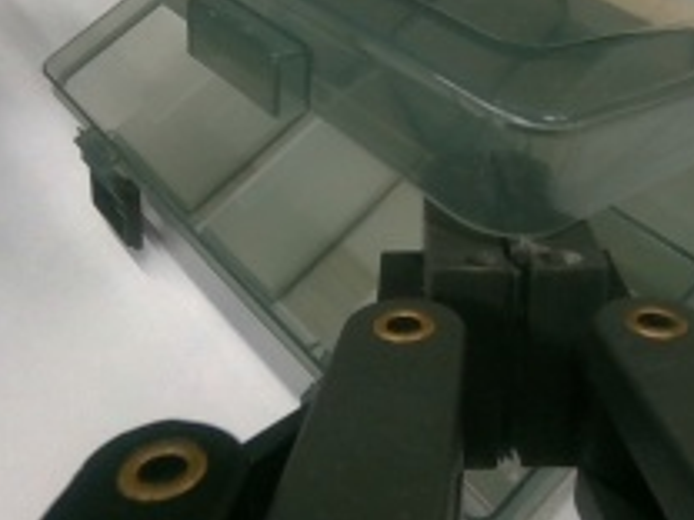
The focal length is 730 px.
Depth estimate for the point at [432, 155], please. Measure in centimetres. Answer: approximately 9.0 centimetres
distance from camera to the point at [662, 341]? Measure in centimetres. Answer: approximately 6.9 centimetres
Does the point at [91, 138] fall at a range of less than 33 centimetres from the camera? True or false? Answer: true
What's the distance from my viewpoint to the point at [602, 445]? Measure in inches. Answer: approximately 2.9 inches
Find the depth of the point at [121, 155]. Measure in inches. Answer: approximately 8.2 inches
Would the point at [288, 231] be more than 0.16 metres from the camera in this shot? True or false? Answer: true
